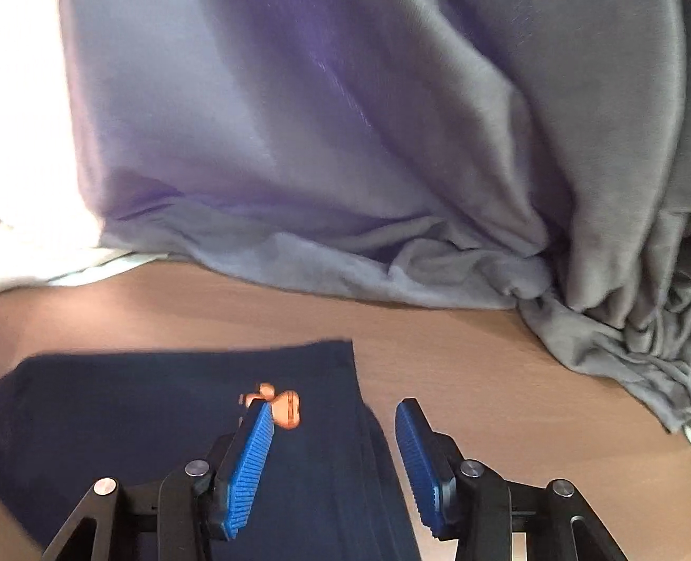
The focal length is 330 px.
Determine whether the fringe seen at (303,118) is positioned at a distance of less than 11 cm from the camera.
This photo doesn't show any fringe.
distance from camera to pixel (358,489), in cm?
approx. 16.8 cm
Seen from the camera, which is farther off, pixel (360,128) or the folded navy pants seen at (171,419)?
pixel (360,128)
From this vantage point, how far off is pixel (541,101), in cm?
approx. 12.7 cm
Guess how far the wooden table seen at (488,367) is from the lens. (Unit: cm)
approx. 23.6 cm
